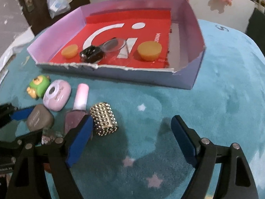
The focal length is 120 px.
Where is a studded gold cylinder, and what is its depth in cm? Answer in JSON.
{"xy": [103, 118], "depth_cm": 11.5}
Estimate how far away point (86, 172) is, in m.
0.10
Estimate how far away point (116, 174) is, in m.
0.10
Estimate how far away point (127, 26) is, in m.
0.27
